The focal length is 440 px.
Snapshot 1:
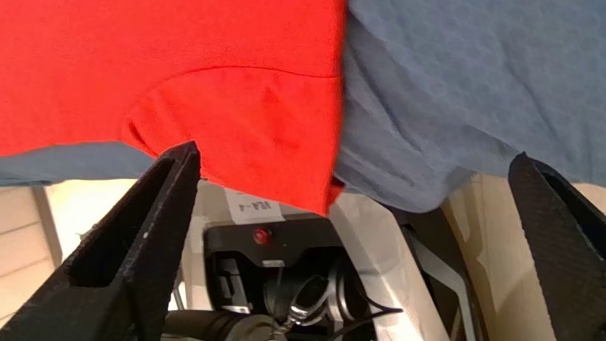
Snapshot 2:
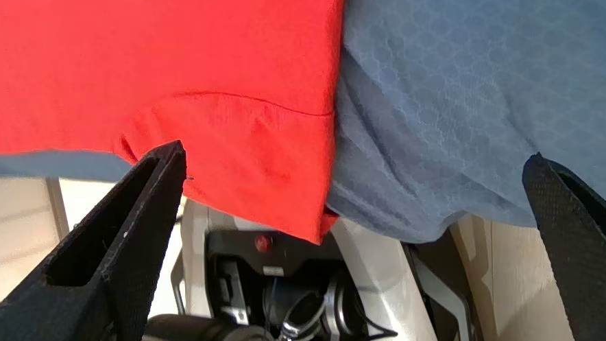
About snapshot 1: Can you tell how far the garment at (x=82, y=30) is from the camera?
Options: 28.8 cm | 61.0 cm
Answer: 28.8 cm
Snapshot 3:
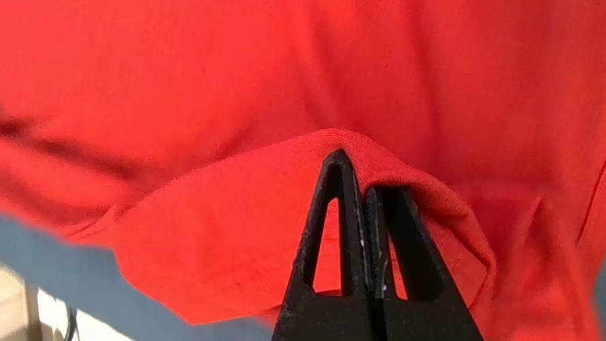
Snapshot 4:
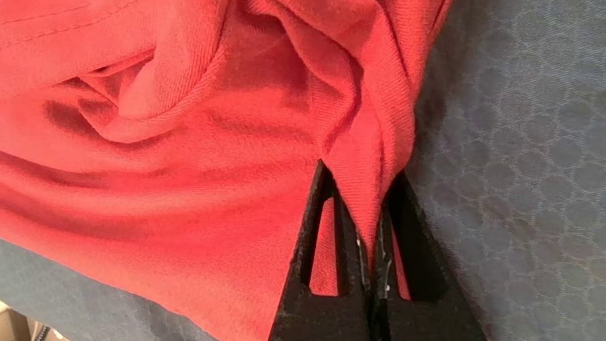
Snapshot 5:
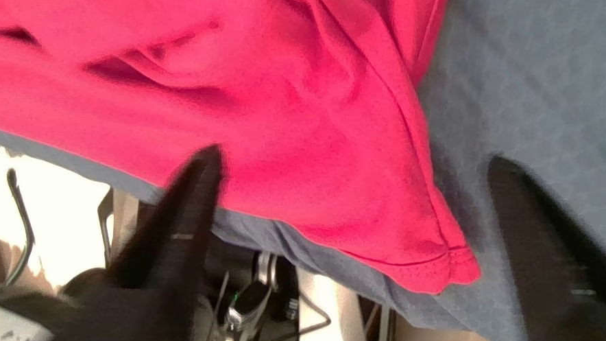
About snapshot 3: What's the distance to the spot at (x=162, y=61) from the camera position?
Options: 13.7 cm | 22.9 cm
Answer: 22.9 cm
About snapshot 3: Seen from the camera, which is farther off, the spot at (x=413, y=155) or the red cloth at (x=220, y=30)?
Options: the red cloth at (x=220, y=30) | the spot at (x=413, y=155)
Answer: the red cloth at (x=220, y=30)
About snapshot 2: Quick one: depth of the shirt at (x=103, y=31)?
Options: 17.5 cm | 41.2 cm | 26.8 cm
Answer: 26.8 cm
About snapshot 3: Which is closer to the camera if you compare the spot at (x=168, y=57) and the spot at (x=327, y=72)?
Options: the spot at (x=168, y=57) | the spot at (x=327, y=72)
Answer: the spot at (x=327, y=72)
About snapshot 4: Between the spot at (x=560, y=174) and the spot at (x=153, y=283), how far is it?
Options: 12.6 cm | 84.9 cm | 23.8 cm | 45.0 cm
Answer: 12.6 cm
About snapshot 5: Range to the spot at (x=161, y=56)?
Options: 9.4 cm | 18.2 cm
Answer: 18.2 cm
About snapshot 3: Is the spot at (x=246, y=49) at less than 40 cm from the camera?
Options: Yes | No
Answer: Yes
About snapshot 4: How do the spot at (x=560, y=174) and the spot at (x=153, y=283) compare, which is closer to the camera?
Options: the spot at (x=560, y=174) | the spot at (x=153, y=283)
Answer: the spot at (x=560, y=174)
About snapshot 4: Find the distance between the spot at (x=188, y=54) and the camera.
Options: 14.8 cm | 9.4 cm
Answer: 9.4 cm
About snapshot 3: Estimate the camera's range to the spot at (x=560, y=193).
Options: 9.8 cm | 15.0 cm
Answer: 15.0 cm
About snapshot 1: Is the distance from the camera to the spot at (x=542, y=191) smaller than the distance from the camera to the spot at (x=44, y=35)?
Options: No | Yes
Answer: Yes
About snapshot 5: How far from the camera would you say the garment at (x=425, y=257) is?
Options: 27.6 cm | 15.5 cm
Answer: 15.5 cm
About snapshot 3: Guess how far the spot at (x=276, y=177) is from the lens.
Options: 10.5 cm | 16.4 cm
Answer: 16.4 cm
